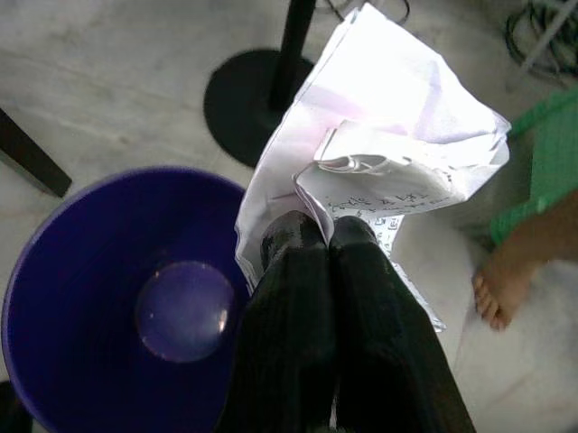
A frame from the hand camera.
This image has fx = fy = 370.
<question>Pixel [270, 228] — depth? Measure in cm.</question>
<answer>9.7 centimeters</answer>
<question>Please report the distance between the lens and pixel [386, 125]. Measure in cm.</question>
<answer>9.5 centimeters</answer>
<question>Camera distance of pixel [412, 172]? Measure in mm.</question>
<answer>90 millimeters</answer>
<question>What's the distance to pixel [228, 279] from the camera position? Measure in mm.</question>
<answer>623 millimeters</answer>
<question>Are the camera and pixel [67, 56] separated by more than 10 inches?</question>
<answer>yes</answer>
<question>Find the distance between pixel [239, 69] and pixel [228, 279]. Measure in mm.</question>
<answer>420 millimeters</answer>
